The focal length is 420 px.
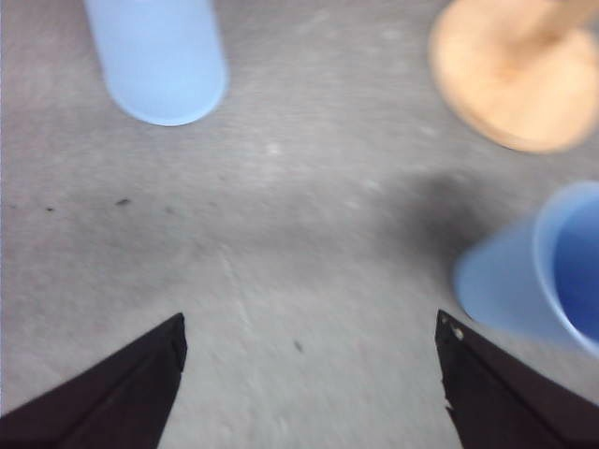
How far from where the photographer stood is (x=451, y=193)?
12.97 inches

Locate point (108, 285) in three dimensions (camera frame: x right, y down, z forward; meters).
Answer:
(-0.129, 0.039, 0.271)

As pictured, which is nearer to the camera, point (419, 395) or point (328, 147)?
point (419, 395)

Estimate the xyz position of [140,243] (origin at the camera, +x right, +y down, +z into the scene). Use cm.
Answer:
(-11.2, 1.3, 28.1)

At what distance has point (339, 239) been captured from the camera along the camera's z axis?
1.001 ft

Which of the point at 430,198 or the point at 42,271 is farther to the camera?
the point at 430,198

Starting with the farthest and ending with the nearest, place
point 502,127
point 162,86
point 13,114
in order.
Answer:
point 502,127, point 13,114, point 162,86

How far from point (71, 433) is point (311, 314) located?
0.22 metres

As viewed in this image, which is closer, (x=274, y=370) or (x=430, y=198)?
(x=274, y=370)

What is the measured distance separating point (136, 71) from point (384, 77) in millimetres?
188

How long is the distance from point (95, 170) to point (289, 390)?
7.65 inches

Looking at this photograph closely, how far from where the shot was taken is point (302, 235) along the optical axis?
0.30m

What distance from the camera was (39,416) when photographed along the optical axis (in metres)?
0.07

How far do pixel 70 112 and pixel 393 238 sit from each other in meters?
0.24

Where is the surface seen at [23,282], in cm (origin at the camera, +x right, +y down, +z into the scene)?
(-17.7, 3.6, 26.3)

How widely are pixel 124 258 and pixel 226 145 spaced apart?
104mm

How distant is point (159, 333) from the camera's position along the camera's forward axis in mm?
112

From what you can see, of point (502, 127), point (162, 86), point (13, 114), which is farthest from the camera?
point (502, 127)

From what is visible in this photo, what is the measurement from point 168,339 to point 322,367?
0.19m

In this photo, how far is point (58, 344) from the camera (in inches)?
10.18

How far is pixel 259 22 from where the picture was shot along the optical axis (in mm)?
336

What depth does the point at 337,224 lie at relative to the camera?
1.008 ft

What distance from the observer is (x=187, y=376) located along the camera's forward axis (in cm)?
26.7
